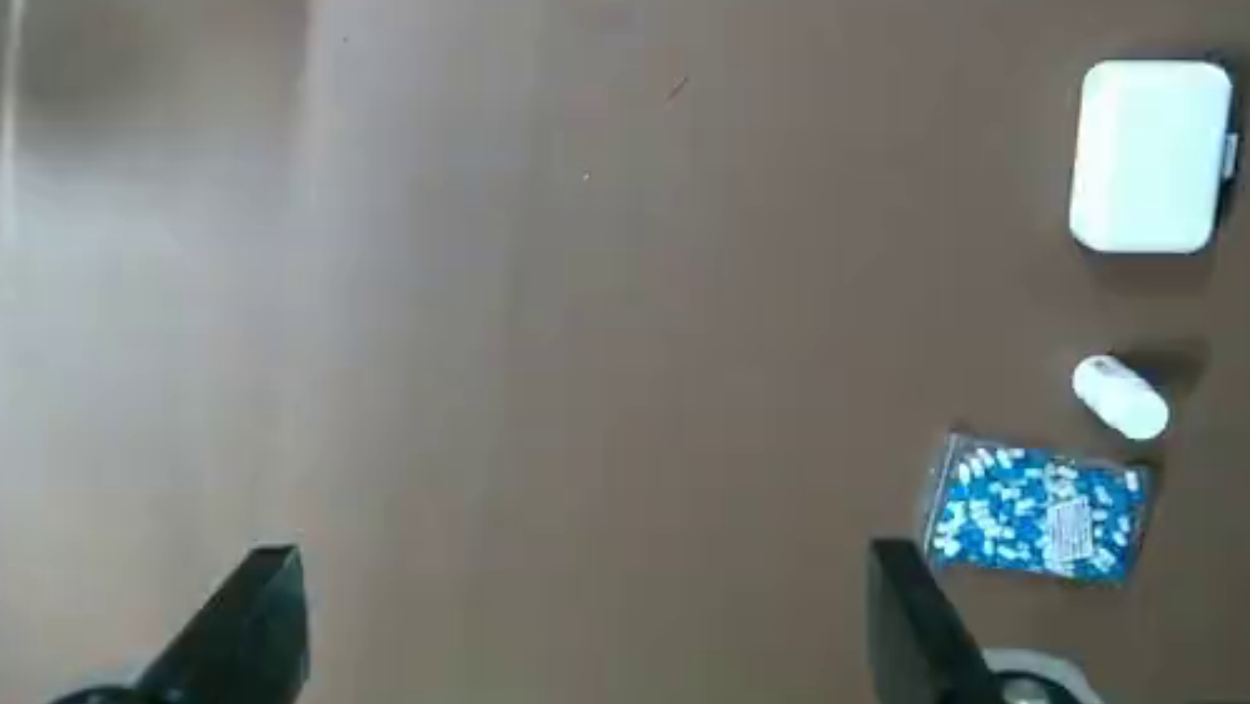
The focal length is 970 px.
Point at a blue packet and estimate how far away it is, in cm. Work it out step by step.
Pixel: (1030, 509)
Edges: (933, 497), (1140, 534)
Apparent span = √((1140 - 933)² + (534 - 497)²) = 210 px
Actual span ≈ 13.8 cm
Depth = focal length · actual span / apparent span = 970 · 13.8 / 210 = 63.7 cm
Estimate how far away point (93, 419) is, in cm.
59.4
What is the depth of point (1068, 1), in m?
0.552
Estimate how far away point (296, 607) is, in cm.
14.2
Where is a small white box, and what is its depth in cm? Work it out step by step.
Pixel: (1153, 164)
Edges: (1152, 61), (1152, 251)
Apparent span = 251 - 61 = 190 px
Actual span ≈ 10.7 cm
Depth = focal length · actual span / apparent span = 970 · 10.7 / 190 = 54.6 cm
